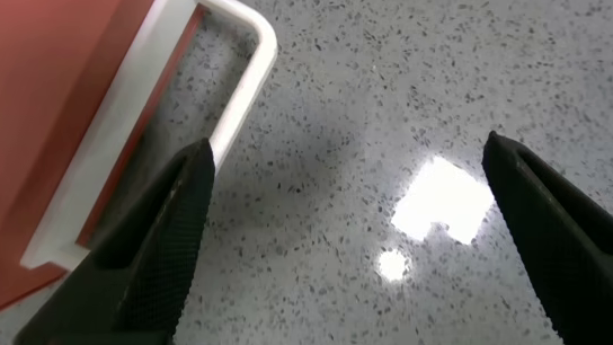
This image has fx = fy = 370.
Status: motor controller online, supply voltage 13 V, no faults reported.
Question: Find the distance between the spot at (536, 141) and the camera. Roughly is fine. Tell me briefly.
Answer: Around 22 centimeters.

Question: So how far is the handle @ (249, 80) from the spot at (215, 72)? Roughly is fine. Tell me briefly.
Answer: It comes to 5 centimeters.

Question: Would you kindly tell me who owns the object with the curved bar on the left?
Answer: I'm sorry, but I can't tell from a photo who owns that object.

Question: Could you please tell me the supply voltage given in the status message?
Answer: The supply voltage is 13 V.

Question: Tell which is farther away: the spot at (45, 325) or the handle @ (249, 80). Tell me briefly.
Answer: The handle @ (249, 80) is the more distant one.

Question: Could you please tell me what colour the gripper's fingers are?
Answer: The gripper's fingers are black.

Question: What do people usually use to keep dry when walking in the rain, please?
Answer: An umbrella or raincoat

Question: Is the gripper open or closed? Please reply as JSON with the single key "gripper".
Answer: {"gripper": "open"}

